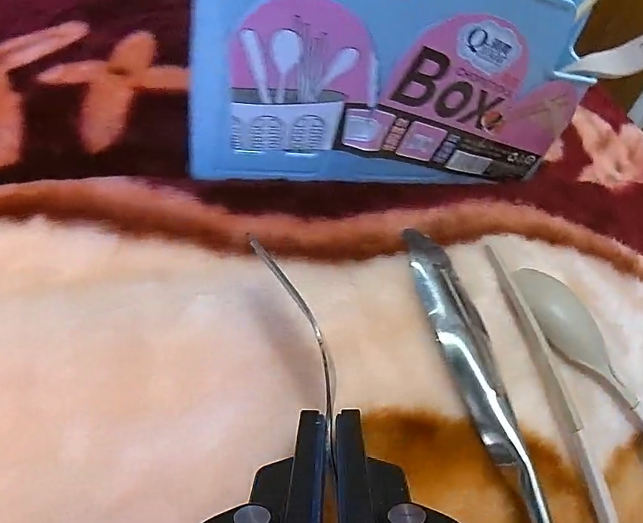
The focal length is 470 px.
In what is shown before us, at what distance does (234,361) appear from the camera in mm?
145

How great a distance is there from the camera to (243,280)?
6.41 inches

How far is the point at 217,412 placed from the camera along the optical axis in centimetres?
13.4

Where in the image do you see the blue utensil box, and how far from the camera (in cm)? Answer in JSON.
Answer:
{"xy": [366, 72], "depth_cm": 16.4}

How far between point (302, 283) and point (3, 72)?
0.23 m

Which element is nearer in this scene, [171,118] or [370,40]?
[370,40]

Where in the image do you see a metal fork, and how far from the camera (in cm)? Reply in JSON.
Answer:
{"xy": [302, 307], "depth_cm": 16.1}

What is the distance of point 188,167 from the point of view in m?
0.20

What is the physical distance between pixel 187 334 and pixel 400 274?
0.08 meters

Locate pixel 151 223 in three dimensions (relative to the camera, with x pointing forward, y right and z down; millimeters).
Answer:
(171, -65, -15)

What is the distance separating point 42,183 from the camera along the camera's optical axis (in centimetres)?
17.3

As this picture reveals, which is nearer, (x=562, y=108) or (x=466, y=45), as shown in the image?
(x=466, y=45)

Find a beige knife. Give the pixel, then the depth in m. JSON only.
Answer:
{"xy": [541, 360], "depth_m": 0.165}

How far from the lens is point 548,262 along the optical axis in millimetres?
202

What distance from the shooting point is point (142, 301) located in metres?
0.15

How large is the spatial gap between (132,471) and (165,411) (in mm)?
21

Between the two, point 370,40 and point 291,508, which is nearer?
point 291,508

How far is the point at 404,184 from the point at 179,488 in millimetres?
159

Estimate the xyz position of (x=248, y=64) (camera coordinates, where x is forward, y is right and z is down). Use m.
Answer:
(0.156, -0.026, -0.071)

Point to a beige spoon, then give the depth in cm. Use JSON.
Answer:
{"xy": [560, 314], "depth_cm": 17.7}

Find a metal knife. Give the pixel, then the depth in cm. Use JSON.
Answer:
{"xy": [457, 337], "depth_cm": 16.2}

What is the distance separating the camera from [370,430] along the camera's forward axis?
0.14 m
